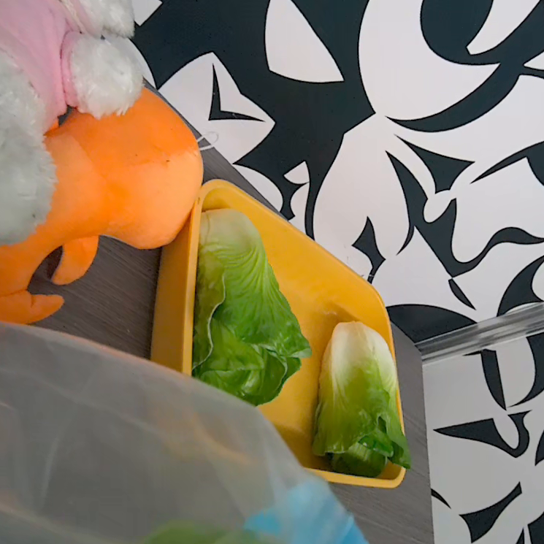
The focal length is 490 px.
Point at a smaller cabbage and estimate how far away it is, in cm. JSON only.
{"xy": [362, 442], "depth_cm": 51.5}
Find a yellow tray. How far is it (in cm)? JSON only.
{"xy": [328, 293], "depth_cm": 63.7}
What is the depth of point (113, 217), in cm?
36.2
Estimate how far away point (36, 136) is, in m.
0.292
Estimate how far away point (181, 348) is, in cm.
36.5
